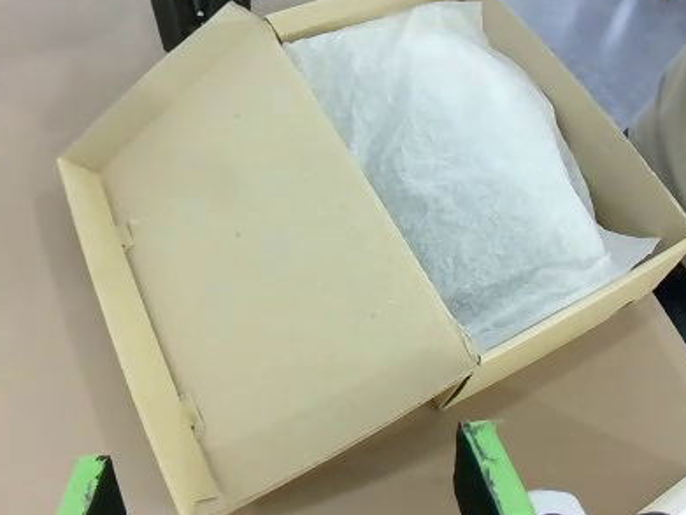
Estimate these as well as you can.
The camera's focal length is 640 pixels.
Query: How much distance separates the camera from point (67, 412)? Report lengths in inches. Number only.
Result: 18.3
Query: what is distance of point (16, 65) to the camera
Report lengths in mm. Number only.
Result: 646
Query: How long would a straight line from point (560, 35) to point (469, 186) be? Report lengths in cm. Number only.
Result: 148.9
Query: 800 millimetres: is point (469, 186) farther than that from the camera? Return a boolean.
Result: False
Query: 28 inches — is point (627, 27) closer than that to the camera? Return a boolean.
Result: False
